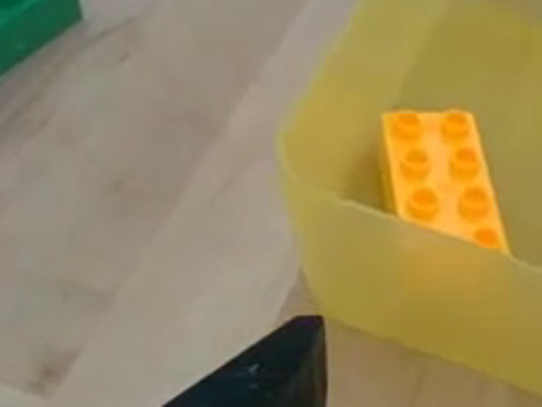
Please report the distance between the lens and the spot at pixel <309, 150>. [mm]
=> 208 mm.
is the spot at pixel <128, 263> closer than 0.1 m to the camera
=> No.
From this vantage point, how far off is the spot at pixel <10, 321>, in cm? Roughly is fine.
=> 23 cm.
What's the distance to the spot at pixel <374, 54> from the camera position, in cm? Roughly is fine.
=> 25 cm.
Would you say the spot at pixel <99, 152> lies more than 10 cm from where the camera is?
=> Yes.
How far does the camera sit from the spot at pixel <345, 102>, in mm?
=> 229 mm.
